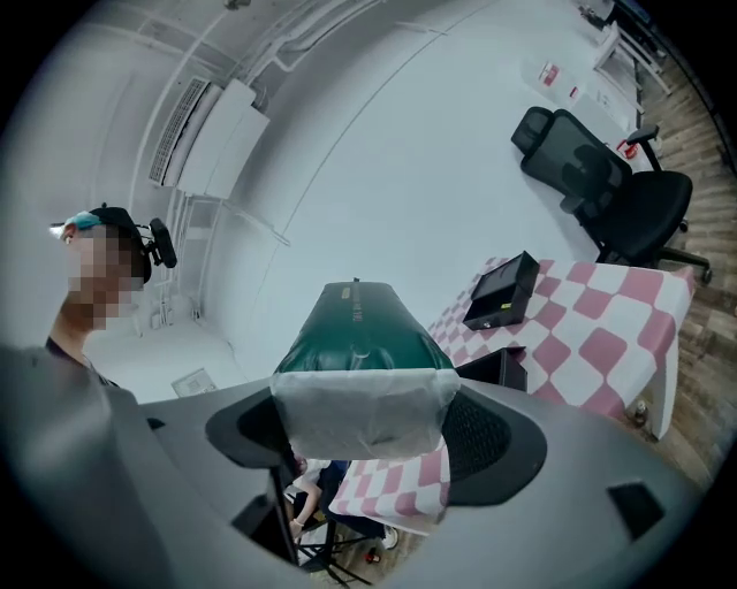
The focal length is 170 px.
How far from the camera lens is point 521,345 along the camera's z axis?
0.331 meters

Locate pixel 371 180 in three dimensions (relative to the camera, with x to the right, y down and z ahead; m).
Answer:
(0.021, -0.770, 1.063)

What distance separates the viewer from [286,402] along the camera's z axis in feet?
0.229

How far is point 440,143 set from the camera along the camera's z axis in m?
0.873

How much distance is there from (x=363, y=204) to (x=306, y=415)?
4.058 ft

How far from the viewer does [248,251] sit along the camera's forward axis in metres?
1.524

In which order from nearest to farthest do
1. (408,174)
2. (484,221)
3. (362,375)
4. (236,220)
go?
(362,375), (484,221), (408,174), (236,220)

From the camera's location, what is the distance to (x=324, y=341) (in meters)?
0.088

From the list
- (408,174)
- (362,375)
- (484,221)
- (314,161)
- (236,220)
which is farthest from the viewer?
(236,220)

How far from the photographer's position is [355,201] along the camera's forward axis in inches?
44.32

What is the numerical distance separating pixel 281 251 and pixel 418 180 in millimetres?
1207

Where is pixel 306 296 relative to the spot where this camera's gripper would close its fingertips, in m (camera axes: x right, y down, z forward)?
(-0.499, -0.024, 1.280)

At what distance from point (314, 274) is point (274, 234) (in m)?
0.551

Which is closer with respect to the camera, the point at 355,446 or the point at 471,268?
the point at 355,446

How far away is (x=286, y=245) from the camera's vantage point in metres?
1.368

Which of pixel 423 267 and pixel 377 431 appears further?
pixel 423 267

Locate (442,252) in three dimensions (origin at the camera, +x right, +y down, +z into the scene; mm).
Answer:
(463, -251, 1017)

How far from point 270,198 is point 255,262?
63.0 centimetres

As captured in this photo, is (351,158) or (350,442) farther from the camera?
(351,158)

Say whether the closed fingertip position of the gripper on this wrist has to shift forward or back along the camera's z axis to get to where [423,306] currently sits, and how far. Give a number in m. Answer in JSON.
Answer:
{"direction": "forward", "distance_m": 1.010}

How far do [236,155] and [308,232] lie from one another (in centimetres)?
100.6

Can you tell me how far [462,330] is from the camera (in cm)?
67.4

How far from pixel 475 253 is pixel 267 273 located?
168.3cm

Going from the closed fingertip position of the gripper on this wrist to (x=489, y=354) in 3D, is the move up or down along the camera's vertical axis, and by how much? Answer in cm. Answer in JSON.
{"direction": "down", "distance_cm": 7.6}

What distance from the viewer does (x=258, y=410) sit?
0.061 meters

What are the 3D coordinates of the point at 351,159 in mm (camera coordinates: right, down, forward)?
(-119, -965, 1071)

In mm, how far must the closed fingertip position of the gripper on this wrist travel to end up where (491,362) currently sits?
345
